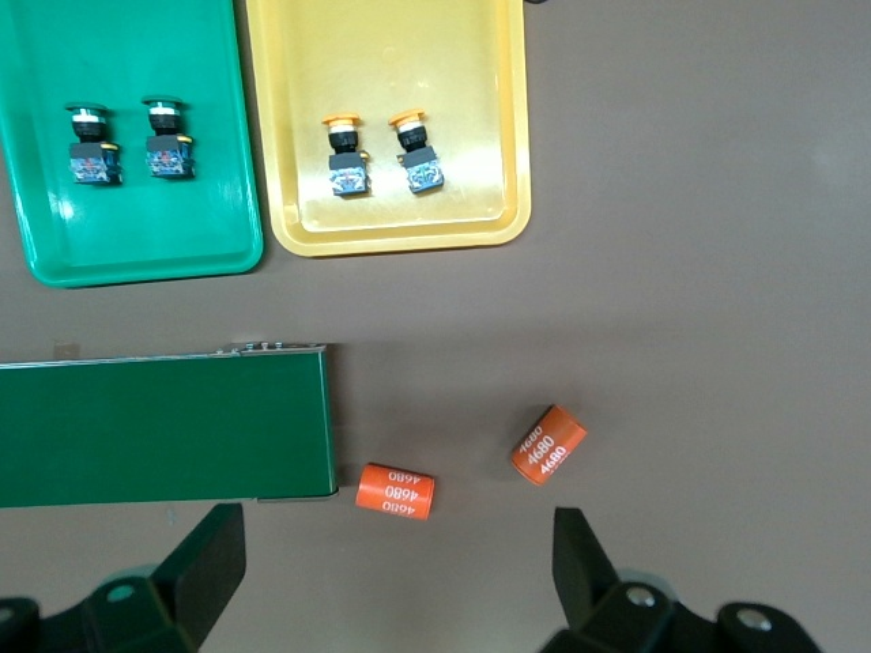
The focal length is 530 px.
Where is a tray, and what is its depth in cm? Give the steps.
Position in the image: (385, 57)
Edges: (261, 129), (526, 117)
Apparent size = √((526 - 261)² + (129 - 117)²) = 265 px
Real size ≈ 26.6 cm
Depth = focal length × real size / apparent size = 530 × 26.6 / 265 = 53.2 cm
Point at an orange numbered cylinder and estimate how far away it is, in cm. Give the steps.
Position in the image: (558, 431)
Edges: (523, 474), (572, 417)
Apparent size = √((572 - 523)² + (474 - 417)²) = 75 px
Real size ≈ 8.1 cm
Depth = focal length × real size / apparent size = 530 × 8.1 / 75 = 57.2 cm
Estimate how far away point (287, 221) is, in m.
0.55
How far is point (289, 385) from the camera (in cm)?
52.4
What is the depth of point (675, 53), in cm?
52.7
